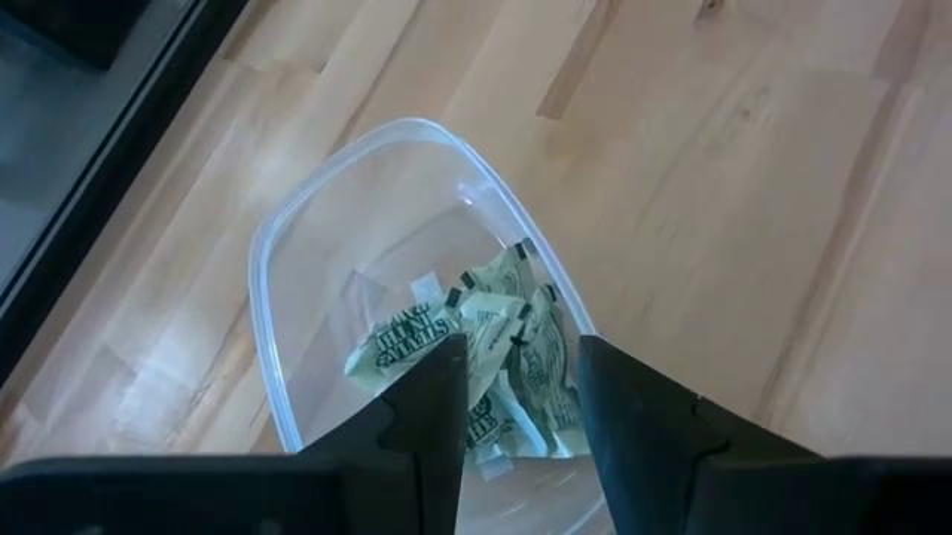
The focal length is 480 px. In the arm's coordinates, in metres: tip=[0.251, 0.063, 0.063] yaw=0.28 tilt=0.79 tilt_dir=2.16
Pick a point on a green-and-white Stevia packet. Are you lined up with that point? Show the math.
Green-and-white Stevia packet: pixel (507, 280)
Going straight down, the gripper lands at: (554, 384)
Gap right in the picture ~ -0.012 m
Gap up in the picture ~ 0.034 m
Picture right, in the arm's axes = (cos(yaw), sin(yaw)) = (cos(0.28), sin(0.28)) = (0.961, 0.276)
Picture up, in the arm's axes = (-sin(yaw), cos(yaw)) = (-0.276, 0.961)
Move = gap right * picture right + gap up * picture up = -0.012 * (0.961, 0.276) + 0.034 * (-0.276, 0.961) = (-0.021, 0.029) m
Target = tip + move = (0.251, 0.063) + (-0.021, 0.029) = (0.230, 0.092) m
Length of the move = sqrt((-0.021)**2 + 0.029**2) = 0.036 m
Lined up (within 0.02 m)? 0.036 >= 0.02, so no
